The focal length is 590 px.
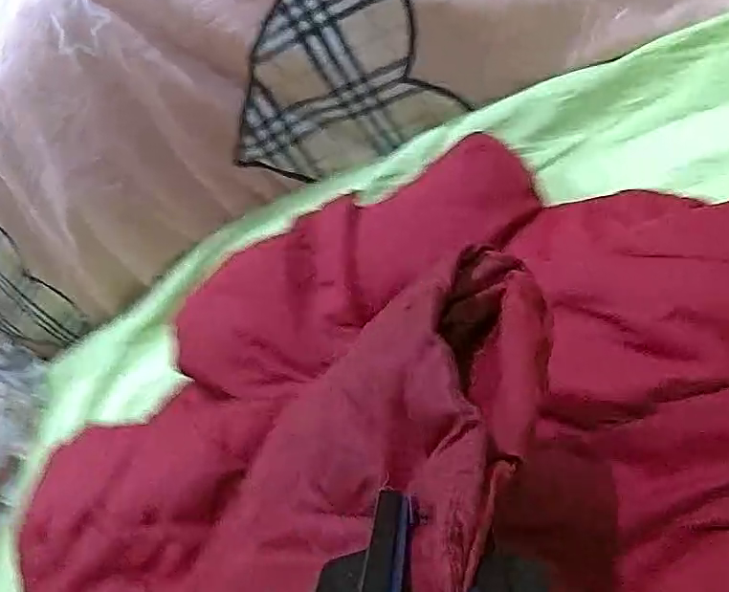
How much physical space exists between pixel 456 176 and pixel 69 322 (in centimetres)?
50.0

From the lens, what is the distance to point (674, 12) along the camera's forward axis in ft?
1.09

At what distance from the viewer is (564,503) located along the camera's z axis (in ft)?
0.52

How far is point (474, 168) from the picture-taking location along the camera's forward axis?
32.8 cm

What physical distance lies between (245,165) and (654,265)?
0.37 meters

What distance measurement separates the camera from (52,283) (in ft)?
1.90

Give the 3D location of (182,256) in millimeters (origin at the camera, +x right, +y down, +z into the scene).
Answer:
(-179, -40, 559)

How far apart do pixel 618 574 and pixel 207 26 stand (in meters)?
0.44

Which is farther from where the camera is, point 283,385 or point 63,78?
point 63,78

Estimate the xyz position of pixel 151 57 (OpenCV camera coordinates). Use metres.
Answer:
(-0.174, -0.194, 0.426)

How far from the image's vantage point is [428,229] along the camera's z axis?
0.32m

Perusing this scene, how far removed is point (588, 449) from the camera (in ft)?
0.55

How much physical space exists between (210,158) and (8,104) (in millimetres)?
219

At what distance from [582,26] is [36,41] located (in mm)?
444

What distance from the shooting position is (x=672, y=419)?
0.530ft

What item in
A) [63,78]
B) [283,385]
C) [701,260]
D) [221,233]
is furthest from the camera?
[221,233]

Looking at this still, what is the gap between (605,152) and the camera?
0.35 meters

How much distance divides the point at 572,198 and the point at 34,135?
0.47 metres

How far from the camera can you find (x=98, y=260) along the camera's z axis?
557 mm

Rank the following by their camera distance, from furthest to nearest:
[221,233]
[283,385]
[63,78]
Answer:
[221,233] > [63,78] > [283,385]

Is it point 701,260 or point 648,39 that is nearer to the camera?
point 701,260

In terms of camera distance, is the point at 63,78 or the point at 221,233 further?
the point at 221,233

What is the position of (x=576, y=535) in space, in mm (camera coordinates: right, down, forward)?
(61, 69, 152)
